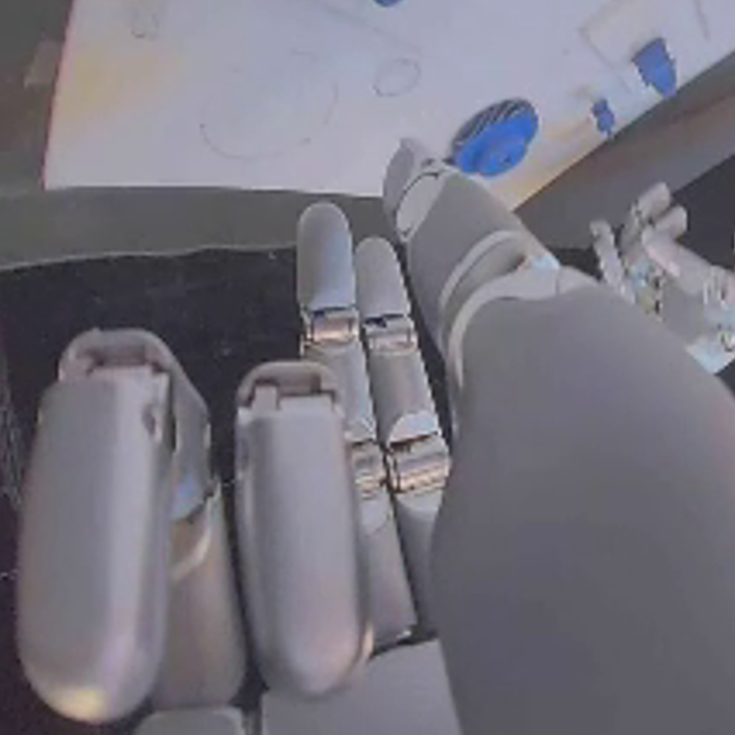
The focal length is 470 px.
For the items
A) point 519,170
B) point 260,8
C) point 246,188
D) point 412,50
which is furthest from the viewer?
point 519,170

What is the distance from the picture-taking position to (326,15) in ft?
0.538

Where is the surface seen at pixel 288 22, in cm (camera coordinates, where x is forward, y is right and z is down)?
(16.1, -3.5, -10.3)

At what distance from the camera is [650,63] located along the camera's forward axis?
0.224 meters

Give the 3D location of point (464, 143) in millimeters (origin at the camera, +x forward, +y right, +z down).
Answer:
(274, 57, -113)

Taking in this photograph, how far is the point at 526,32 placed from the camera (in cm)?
20.6

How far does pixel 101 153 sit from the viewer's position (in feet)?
0.603

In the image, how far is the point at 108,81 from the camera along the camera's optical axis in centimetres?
15.3

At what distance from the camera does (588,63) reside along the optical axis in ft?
0.802

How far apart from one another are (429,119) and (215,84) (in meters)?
0.127

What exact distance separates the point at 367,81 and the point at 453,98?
2.39 inches

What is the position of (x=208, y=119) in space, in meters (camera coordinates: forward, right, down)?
(0.194, -0.074, -0.085)

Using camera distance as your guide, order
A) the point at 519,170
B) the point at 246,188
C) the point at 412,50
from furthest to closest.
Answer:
the point at 519,170
the point at 246,188
the point at 412,50

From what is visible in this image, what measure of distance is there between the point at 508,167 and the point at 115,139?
0.782 feet

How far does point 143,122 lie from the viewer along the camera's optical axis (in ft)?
0.588

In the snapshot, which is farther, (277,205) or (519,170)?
(519,170)

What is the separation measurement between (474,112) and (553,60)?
0.055 metres

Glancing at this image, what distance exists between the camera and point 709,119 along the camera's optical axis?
15.12 inches

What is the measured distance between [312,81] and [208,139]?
53mm

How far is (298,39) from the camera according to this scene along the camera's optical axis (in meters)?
0.172

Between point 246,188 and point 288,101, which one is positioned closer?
point 288,101

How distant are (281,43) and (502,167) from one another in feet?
0.584

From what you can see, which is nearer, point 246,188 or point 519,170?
point 246,188
